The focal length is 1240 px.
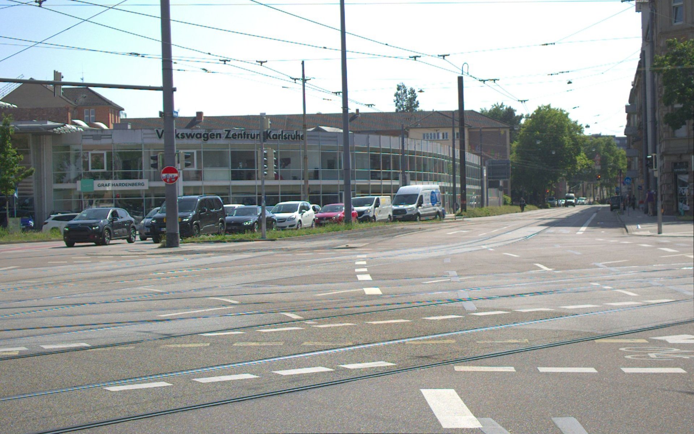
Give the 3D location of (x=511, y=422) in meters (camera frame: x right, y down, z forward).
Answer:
(1.08, 1.36, 8.04)

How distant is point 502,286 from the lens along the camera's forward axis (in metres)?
20.0

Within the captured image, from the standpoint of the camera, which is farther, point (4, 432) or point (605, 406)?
point (605, 406)

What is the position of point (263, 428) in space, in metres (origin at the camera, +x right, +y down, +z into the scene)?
(-0.52, 1.37, 7.90)

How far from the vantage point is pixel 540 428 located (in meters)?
7.89

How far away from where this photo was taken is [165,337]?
44.0 ft

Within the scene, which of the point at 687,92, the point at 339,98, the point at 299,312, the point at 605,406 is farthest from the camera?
the point at 687,92

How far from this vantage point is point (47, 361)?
1147 centimetres

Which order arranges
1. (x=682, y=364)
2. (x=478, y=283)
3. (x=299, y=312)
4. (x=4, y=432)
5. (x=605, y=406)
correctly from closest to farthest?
(x=4, y=432)
(x=605, y=406)
(x=682, y=364)
(x=299, y=312)
(x=478, y=283)

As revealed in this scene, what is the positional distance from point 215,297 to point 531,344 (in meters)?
8.15

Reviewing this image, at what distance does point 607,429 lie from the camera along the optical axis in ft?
25.5

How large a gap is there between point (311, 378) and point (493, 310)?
6000mm

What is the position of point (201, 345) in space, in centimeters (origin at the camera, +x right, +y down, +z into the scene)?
(-144, 132, 1242)

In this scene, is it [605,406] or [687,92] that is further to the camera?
[687,92]

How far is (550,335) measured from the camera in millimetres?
12739

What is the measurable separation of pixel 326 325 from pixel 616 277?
9.36 metres

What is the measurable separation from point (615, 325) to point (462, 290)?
6.00 meters

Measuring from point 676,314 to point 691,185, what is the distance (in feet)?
216

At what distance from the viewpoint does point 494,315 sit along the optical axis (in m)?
15.1

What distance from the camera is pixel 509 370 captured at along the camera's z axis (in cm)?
1042

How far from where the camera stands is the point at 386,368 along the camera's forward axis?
34.4 feet

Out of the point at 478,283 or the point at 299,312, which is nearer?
the point at 299,312

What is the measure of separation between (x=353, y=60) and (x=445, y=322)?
163 ft
